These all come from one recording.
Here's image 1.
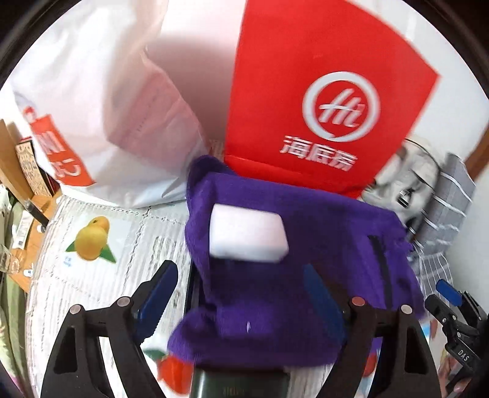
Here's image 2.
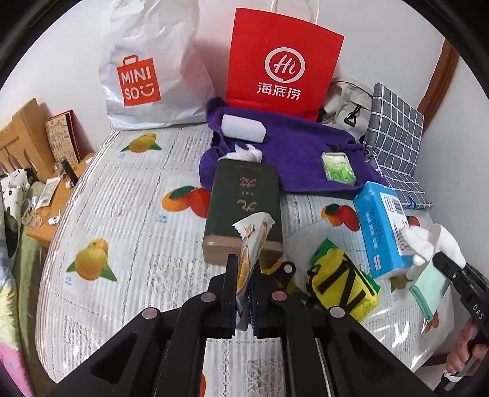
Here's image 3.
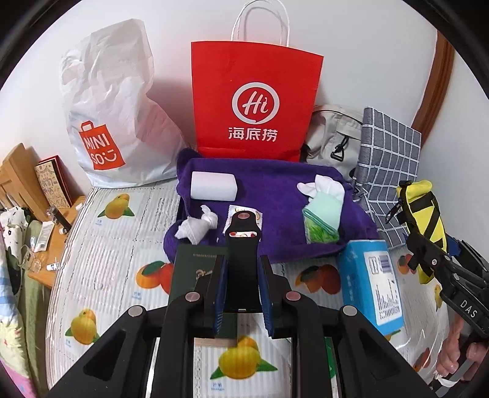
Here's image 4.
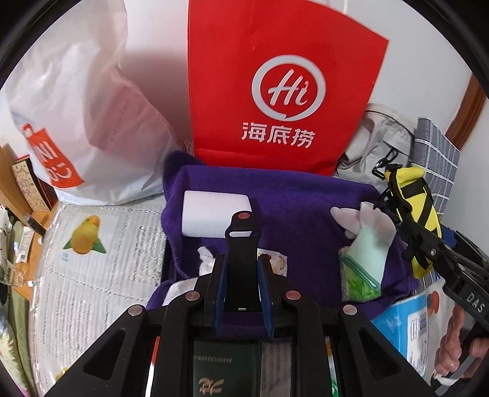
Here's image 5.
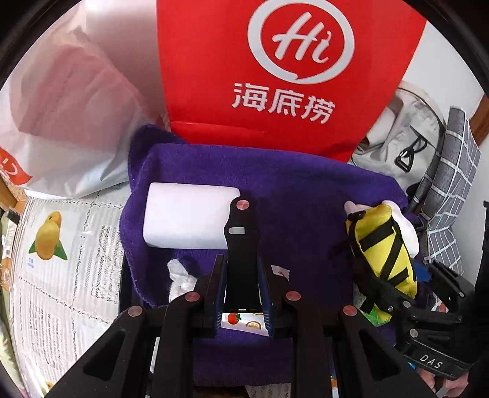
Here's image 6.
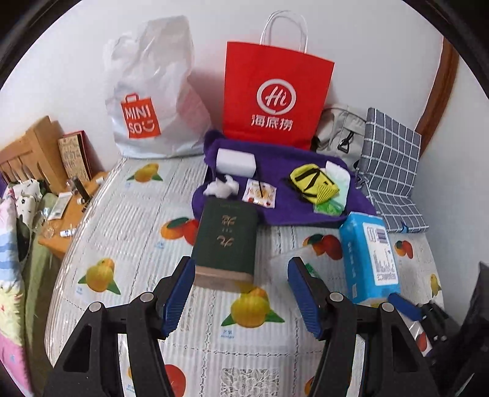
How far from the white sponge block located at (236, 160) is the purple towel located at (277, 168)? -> Approximately 11.2 cm.
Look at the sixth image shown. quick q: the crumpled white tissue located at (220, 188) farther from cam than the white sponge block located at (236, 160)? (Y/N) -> N
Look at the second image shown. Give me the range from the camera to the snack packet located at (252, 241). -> It's roughly 10.6 cm from the lens.
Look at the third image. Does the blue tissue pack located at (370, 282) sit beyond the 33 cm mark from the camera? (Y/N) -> N
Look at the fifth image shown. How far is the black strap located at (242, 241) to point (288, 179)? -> Approximately 11.1 cm.
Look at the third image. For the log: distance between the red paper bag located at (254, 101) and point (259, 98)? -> 1.1 cm or so.
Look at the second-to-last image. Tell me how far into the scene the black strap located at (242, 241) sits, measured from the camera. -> Looks like 12.7 cm.
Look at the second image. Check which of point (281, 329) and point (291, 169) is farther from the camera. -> Point (291, 169) is deeper.
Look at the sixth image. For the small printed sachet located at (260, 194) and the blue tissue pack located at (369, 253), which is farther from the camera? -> My answer is the small printed sachet.
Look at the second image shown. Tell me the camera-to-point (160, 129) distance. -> Roughly 35.3 cm.
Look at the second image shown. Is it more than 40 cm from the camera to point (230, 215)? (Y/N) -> N
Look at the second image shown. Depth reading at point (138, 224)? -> Around 23.3 cm.
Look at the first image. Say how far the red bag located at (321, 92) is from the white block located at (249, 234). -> ~16.2 cm
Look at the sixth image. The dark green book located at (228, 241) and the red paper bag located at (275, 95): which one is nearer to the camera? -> It's the dark green book.
